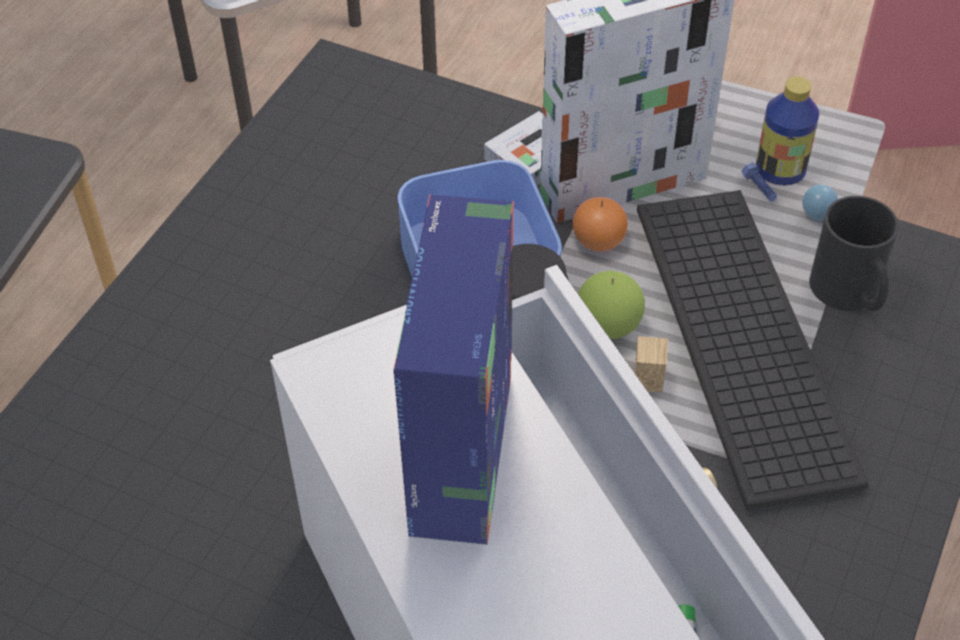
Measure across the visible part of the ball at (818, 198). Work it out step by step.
Real size ≈ 4.2 cm
Edge pixels: (807, 215), (828, 186)
Size in the image = √((828 - 807)² + (215 - 186)²) = 36 px
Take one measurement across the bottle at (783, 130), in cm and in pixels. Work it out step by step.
Real size ≈ 6.1 cm
Edge pixels: (763, 126), (814, 136)
Size in the image = √((814 - 763)² + (136 - 126)²) = 52 px
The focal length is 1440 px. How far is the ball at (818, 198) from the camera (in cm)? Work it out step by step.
Depth = focal length · real size / size in the image = 1440 · 4.2 / 36 = 168.0 cm
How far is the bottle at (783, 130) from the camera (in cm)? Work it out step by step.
Depth = focal length · real size / size in the image = 1440 · 6.1 / 52 = 168.9 cm
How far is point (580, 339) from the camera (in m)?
1.293
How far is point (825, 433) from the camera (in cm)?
151.1
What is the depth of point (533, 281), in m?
1.490
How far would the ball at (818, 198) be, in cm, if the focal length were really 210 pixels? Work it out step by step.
Depth = focal length · real size / size in the image = 210 · 4.2 / 36 = 24.5 cm
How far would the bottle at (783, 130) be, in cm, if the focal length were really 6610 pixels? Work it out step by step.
Depth = focal length · real size / size in the image = 6610 · 6.1 / 52 = 775.4 cm
